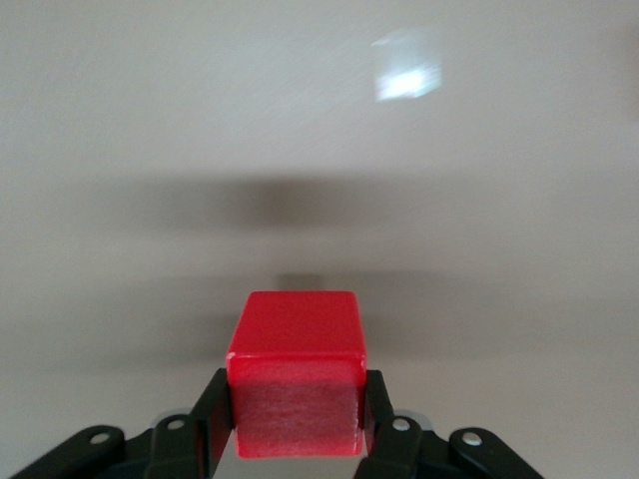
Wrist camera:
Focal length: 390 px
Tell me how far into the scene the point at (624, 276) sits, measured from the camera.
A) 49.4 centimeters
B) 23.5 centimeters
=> B)
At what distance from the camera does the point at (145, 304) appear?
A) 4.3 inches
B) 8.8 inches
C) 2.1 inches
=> B)
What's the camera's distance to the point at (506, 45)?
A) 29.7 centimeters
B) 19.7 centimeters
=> B)
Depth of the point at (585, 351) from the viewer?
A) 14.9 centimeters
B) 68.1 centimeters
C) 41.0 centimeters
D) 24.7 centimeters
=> D)
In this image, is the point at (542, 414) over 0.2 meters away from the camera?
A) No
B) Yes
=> B)
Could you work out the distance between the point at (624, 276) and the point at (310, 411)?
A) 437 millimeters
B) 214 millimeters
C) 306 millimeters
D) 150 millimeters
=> B)
